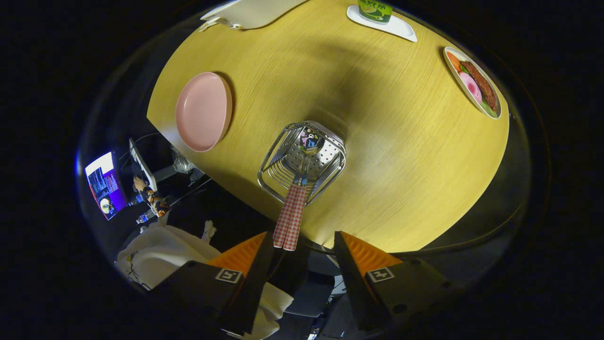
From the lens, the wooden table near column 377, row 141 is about 22.0 centimeters away.
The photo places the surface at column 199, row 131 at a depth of 28.8 centimeters.
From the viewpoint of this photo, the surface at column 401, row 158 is 22.0 centimeters away.
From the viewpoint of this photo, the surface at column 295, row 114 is 23.2 centimeters away.
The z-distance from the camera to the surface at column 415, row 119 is 18.9 centimeters.
